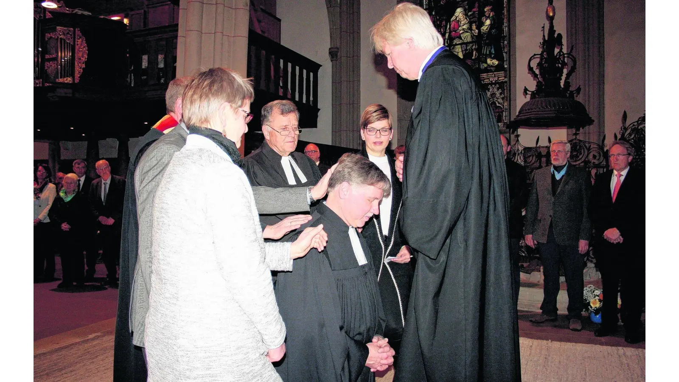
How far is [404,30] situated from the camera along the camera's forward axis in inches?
74.4

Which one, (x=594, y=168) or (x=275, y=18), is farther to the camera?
(x=275, y=18)

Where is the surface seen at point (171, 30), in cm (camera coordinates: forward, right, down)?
(920, -330, -315)

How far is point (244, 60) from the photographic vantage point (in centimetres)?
460

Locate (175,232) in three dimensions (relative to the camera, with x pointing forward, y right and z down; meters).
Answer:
(1.39, -0.49, 0.12)

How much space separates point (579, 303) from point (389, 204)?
10.4 feet

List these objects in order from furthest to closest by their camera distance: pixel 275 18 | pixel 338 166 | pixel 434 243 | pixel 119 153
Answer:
pixel 275 18 → pixel 119 153 → pixel 338 166 → pixel 434 243

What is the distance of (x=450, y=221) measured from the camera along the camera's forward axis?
1.68 meters

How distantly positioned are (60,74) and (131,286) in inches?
329

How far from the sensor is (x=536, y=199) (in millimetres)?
5480

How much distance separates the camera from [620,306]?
191 inches

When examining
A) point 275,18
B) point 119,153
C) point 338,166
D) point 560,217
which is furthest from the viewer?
point 275,18

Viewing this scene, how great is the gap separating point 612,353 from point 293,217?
10.5ft

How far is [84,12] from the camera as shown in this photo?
9.58 meters

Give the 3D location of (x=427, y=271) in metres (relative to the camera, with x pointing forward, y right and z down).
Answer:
(1.75, 0.33, 0.30)

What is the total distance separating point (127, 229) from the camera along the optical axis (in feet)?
8.18

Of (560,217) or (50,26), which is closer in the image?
(560,217)

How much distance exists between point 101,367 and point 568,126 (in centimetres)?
744

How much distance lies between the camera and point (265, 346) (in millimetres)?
1484

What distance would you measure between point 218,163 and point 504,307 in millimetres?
1133

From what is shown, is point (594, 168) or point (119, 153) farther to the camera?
point (119, 153)

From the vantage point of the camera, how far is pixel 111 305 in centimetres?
597

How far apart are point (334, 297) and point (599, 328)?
13.0ft
